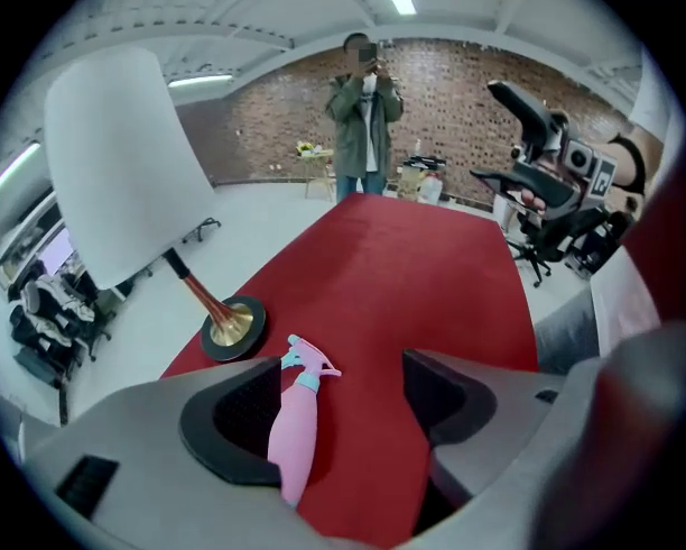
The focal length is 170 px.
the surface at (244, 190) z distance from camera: 304.8cm
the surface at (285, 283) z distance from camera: 32.4cm
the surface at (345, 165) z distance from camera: 89.8cm
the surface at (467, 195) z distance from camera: 206.6cm
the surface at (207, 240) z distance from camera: 174.2cm
